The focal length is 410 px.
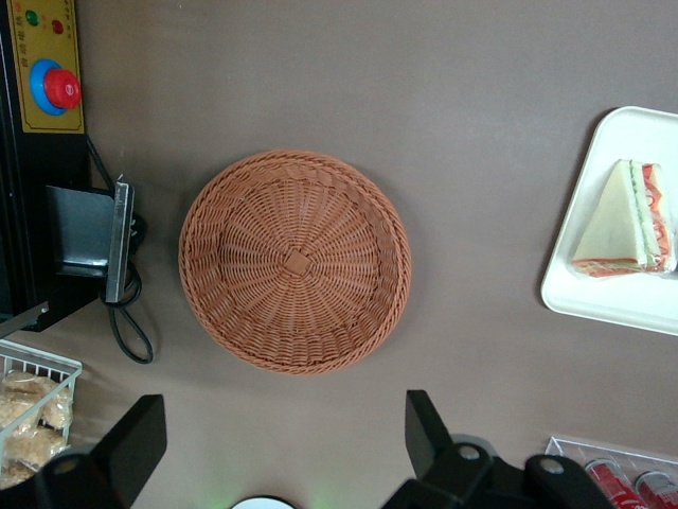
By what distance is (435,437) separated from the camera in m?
0.115

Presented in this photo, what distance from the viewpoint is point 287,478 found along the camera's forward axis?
26.89 inches

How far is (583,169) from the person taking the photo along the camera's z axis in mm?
504

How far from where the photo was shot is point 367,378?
0.616 metres

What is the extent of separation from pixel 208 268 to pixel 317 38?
0.318 m

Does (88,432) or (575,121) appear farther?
(88,432)

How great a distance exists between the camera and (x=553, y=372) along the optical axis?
0.593 m

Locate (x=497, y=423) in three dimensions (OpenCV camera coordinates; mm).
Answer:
(237, 249, 624)

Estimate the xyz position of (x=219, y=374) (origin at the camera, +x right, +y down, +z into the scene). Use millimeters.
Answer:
(-189, 177, 632)

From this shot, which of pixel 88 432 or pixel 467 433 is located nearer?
pixel 467 433

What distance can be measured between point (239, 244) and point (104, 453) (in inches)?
17.84

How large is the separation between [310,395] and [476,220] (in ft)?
1.168

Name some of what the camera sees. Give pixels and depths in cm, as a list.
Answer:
- sandwich (625, 228): 45.8 cm
- basket (295, 261): 54.7 cm
- tray (603, 302): 55.5 cm

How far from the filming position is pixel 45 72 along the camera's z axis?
44.4 cm

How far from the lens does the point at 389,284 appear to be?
1.735ft

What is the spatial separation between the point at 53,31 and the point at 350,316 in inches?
18.95

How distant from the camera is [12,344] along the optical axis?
63.4 centimetres

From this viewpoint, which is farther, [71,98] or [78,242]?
[78,242]
